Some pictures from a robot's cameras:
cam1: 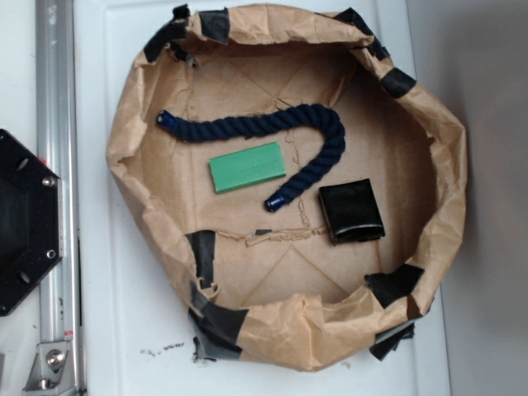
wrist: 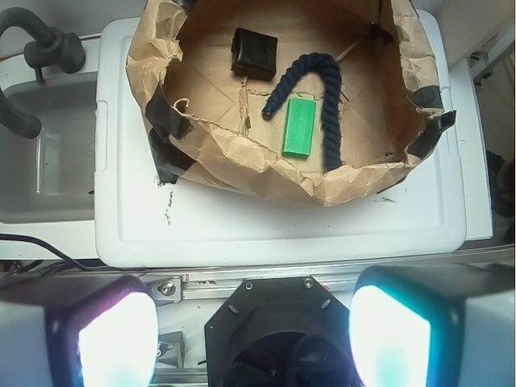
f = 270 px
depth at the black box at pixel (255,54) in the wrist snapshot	27.0 cm.
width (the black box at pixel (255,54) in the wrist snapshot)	4.8 cm.
